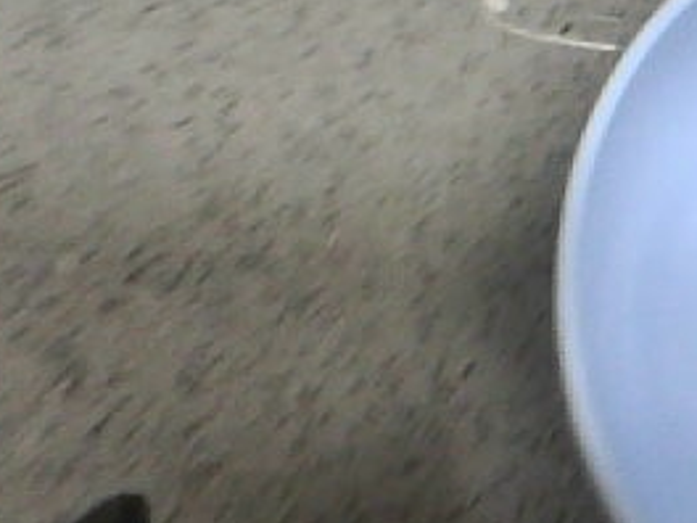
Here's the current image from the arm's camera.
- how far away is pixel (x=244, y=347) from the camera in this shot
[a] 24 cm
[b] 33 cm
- [a]
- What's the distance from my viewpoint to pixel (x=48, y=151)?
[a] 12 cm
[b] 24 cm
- [b]
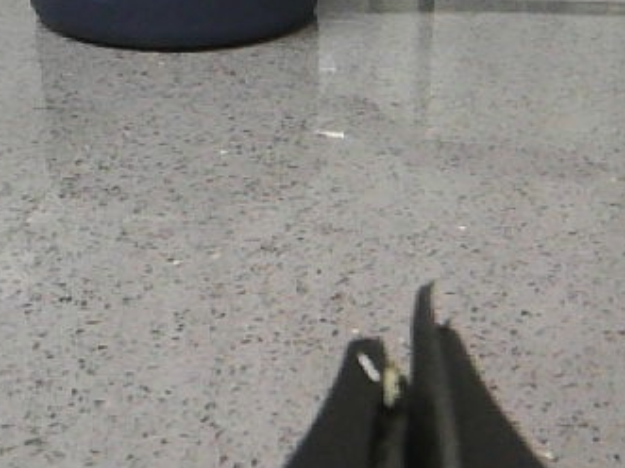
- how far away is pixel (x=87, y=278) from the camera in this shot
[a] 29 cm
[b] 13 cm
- [a]
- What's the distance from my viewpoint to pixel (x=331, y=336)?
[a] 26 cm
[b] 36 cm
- [a]
